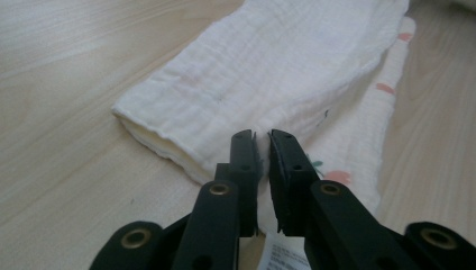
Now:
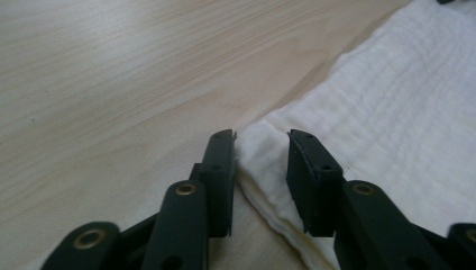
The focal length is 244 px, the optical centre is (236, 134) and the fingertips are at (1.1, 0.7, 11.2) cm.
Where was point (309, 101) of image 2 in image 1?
[181, 56]
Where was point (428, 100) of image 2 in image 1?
[287, 47]
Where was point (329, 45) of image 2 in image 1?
[212, 14]
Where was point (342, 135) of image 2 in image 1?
[212, 75]
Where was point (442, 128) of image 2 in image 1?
[298, 66]
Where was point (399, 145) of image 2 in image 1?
[261, 81]
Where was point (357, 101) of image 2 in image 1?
[222, 51]
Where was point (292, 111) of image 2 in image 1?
[168, 65]
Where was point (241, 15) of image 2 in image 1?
out of view
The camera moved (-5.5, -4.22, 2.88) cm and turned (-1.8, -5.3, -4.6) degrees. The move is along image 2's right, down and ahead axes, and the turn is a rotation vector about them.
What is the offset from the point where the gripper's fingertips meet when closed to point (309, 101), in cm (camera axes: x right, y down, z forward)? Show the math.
In image 1: (181, 56)
Lens distortion: small
Corrected for the turn = (181, 56) rotated by (1.8, 5.3, 4.6) degrees = (210, 45)
Shift in x = 210 - 309 = -99 px
Pixels from centre = 210 - 236 = -26 px
Depth = (focal length * move right - pixels from centre * move ahead) / shift = (244 * (-5.5) - (-26) * 2.88) / (-99) = (-1342 - (-74.88)) / (-99) = -1267.12 / (-99) = 12.8 cm
Right of the camera = (x - centre x) * depth / focal length = (309 - 236) * 12.8 / 244 = 3.8 cm
Down from the camera = (y - centre y) * depth / focal length = (101 - 134) * 12.8 / 244 = -1.7 cm
Offset = (right, down, depth) - fingertips = (3.8, -1.7, 12.8) - (1.1, 0.7, 11.2) = (2.7, -2.4, 1.6) cm
Between the fingers? no
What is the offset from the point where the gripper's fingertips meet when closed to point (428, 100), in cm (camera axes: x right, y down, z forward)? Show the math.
In image 1: (287, 47)
Lens distortion: small
Corrected for the turn = (287, 47) rotated by (1.8, 5.3, 4.6) degrees = (319, 41)
Shift in x = 319 - 428 = -109 px
Pixels from centre = 319 - 236 = 83 px
Depth = (focal length * move right - pixels from centre * move ahead) / shift = (244 * (-5.5) - 83 * 2.88) / (-109) = (-1342 - 239.04) / (-109) = -1581.04 / (-109) = 14.5 cm
Right of the camera = (x - centre x) * depth / focal length = (428 - 236) * 14.5 / 244 = 11.4 cm
Down from the camera = (y - centre y) * depth / focal length = (100 - 134) * 14.5 / 244 = -2.0 cm
Offset = (right, down, depth) - fingertips = (11.4, -2.0, 14.5) - (1.1, 0.7, 11.2) = (10.3, -2.7, 3.3) cm
Between the fingers? no
